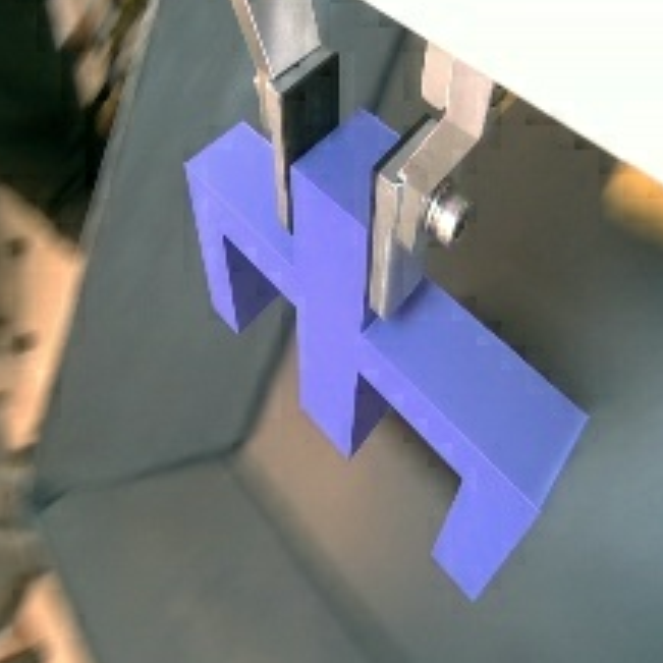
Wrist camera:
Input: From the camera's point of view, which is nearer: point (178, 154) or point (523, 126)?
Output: Point (523, 126).
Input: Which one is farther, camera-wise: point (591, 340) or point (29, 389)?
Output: Point (29, 389).
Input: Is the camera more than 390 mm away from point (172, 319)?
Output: Yes.
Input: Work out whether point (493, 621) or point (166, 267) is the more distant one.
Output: Point (166, 267).
